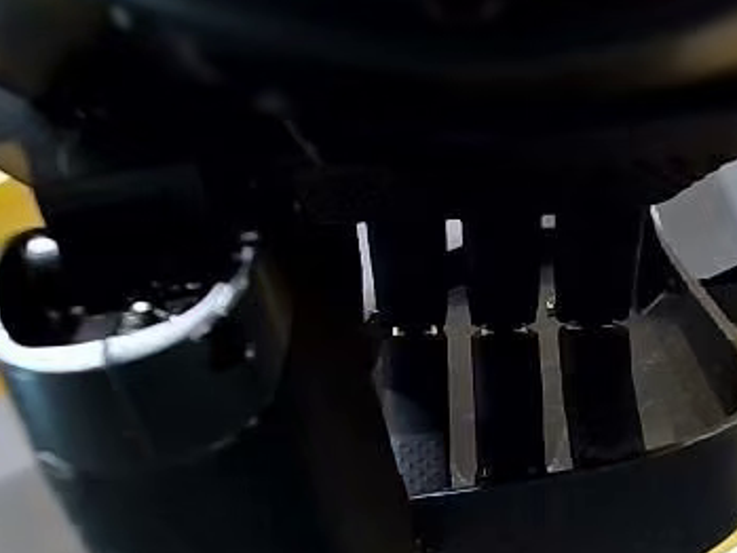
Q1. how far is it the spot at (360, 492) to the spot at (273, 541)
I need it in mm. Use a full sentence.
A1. In the real scene, the spot at (360, 492) and the spot at (273, 541) are separated by 10 millimetres, point to point.

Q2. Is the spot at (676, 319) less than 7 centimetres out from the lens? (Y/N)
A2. N.

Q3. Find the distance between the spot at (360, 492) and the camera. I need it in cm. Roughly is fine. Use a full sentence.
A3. In this image, the depth of the spot at (360, 492) is roughly 7 centimetres.

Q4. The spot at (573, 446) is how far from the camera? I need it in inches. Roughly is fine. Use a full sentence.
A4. The camera sees the spot at (573, 446) at a depth of 5 inches.

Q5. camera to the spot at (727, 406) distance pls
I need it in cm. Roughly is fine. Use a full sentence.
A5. The camera is separated from the spot at (727, 406) by 12 centimetres.

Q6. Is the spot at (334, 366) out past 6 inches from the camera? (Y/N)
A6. N.

